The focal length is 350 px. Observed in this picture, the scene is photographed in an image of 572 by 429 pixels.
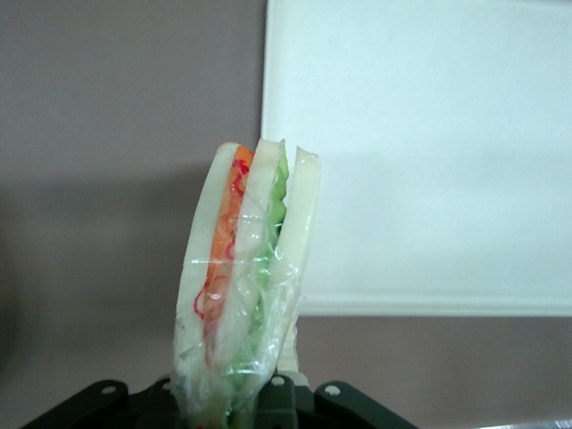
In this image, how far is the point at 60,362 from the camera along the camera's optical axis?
29.8cm

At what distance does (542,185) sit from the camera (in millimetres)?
296

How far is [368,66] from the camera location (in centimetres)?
25.9

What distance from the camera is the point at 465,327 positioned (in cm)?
32.8

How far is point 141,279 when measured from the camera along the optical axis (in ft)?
0.941

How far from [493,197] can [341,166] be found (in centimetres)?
13.6

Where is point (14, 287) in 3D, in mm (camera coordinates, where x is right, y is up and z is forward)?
(-221, -55, 279)

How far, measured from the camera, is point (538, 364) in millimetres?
347

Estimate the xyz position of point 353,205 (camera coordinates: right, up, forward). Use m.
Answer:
(0.053, 0.011, 0.284)

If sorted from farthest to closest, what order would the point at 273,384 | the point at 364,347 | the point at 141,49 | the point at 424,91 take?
the point at 364,347, the point at 424,91, the point at 141,49, the point at 273,384

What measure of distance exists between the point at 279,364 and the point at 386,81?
222 millimetres

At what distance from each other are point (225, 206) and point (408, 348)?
264mm

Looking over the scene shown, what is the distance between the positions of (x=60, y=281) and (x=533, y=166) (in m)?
0.405

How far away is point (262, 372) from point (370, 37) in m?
0.242

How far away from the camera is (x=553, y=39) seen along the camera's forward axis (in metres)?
0.268

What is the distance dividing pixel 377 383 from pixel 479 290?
131mm

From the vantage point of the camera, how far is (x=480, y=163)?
0.938ft

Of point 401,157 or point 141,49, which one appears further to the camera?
point 401,157

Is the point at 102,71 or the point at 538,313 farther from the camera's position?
the point at 538,313

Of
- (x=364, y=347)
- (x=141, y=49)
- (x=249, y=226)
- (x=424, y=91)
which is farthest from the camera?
(x=364, y=347)

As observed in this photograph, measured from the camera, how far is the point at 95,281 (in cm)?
28.4

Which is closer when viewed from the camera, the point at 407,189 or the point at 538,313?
the point at 407,189

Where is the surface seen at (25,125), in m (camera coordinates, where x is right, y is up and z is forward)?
(-0.191, 0.068, 0.250)
